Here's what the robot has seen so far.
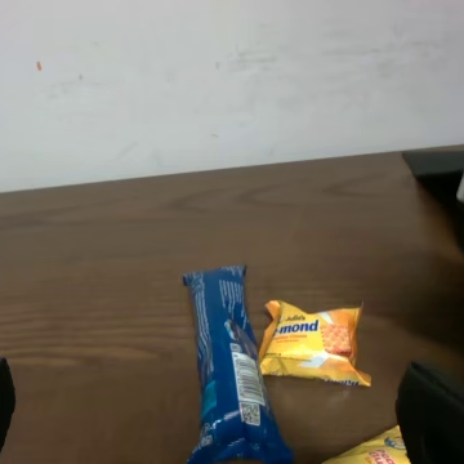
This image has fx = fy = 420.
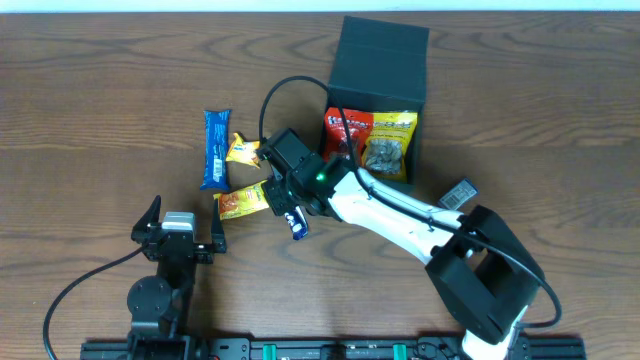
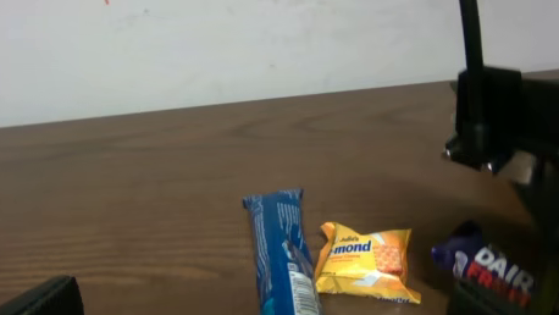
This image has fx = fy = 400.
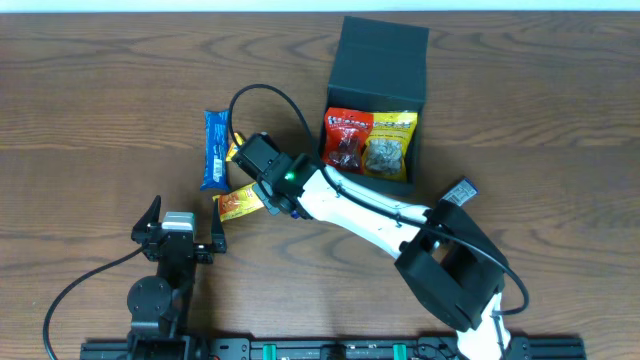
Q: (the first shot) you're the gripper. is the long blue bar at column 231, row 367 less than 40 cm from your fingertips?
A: Yep.
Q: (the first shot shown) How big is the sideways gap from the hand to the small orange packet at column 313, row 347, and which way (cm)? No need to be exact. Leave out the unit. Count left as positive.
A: -7
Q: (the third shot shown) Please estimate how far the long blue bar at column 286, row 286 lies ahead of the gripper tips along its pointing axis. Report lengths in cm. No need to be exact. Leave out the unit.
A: 12
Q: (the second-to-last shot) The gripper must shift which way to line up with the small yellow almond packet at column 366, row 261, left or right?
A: right
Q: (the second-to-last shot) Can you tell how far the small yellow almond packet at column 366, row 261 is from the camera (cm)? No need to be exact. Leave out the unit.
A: 28
